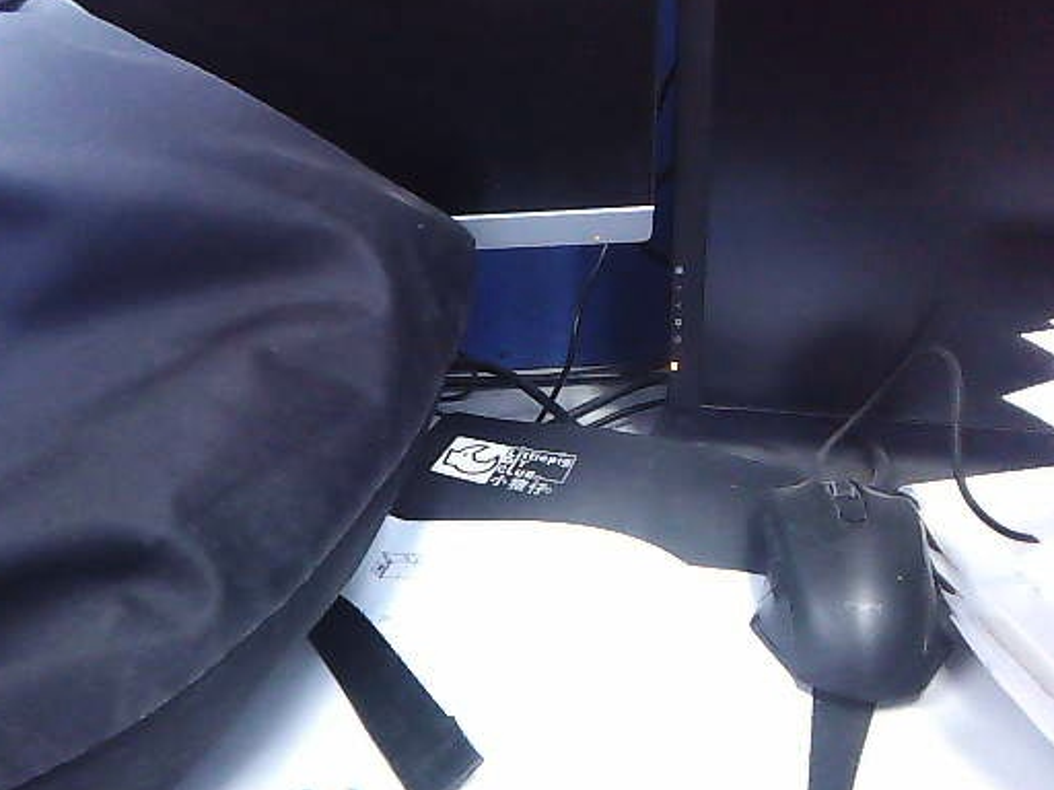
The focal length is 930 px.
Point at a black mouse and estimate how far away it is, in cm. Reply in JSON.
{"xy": [845, 591], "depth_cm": 35.5}
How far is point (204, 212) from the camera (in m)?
0.305
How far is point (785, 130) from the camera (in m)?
0.396
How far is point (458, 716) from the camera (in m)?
0.337
